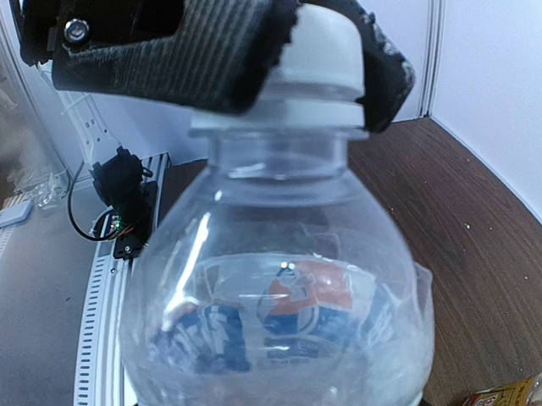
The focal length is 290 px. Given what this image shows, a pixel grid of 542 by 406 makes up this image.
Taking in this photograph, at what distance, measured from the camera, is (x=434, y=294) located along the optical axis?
0.34 m

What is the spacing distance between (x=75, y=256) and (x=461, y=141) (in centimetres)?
88.9

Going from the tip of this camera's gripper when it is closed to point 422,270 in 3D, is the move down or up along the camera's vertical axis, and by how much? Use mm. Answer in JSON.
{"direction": "down", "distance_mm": 44}

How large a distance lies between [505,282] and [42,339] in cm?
74.0

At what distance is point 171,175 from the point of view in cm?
61.4

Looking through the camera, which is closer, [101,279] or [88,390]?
[88,390]

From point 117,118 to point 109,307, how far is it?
43.7 cm

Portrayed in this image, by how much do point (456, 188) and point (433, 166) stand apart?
77 millimetres

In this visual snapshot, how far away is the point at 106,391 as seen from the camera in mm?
276

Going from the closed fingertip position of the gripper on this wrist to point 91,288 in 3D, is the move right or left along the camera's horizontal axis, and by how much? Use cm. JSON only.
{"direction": "left", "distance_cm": 31.1}

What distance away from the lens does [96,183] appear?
40.2 centimetres

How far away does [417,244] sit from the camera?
0.41 m

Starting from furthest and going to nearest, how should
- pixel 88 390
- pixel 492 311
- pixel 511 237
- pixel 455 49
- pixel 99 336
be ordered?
1. pixel 455 49
2. pixel 511 237
3. pixel 99 336
4. pixel 492 311
5. pixel 88 390

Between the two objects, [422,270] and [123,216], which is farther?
[123,216]

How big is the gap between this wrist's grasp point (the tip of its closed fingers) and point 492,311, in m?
0.38

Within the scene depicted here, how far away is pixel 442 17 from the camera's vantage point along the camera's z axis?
53.3cm

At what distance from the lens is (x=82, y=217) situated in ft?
1.76

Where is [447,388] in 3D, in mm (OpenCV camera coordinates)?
(203, 221, 246)

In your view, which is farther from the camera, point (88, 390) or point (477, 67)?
point (477, 67)

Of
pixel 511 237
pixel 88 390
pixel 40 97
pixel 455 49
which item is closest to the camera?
pixel 88 390

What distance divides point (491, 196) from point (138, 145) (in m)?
0.80

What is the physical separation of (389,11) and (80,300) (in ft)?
2.84

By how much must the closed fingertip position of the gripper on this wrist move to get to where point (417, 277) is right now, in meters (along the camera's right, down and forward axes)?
(0.196, 0.051, 0.263)

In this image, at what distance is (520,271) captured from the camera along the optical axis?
0.33 m

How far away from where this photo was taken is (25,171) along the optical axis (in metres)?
0.62

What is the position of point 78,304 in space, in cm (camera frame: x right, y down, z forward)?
(-32.6, 17.2, 37.7)

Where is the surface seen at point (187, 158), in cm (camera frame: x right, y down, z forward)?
(-22.1, -10.8, 69.8)
